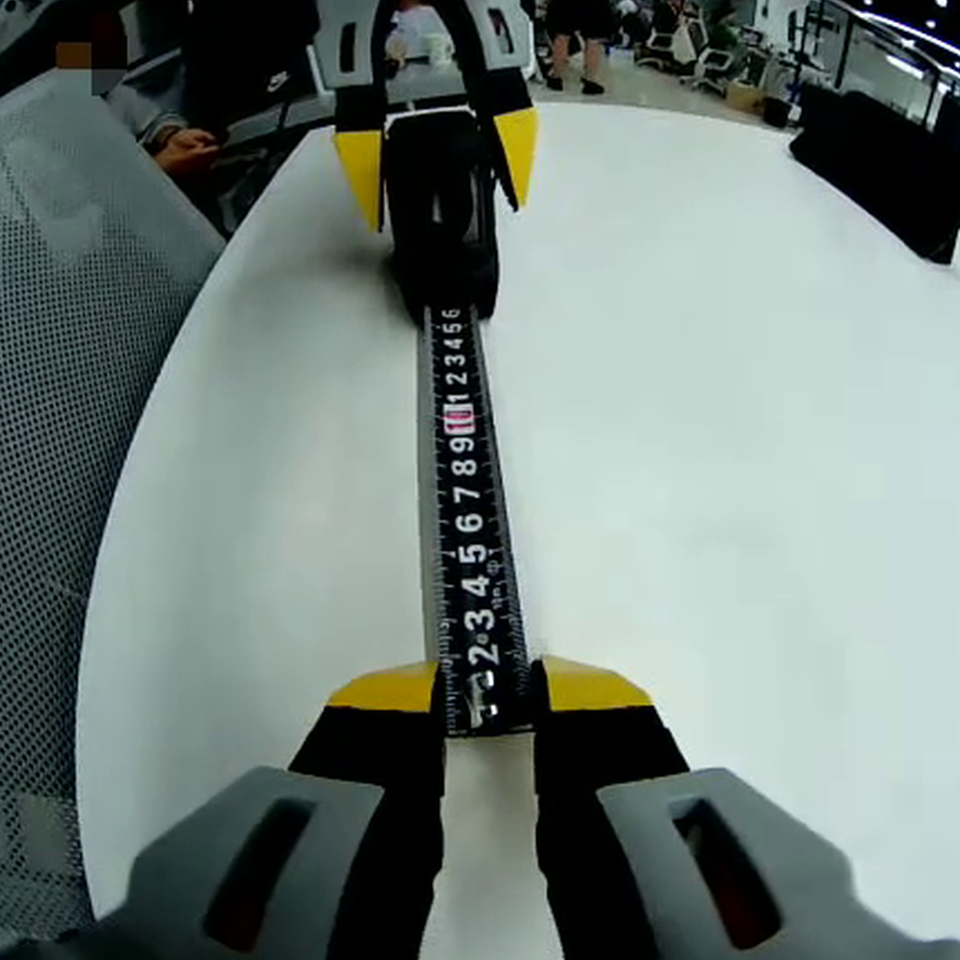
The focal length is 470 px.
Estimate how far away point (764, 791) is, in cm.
9.2
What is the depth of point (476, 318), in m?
0.194
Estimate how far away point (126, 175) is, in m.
0.212
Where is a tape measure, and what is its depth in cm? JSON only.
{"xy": [474, 574], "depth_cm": 13.3}
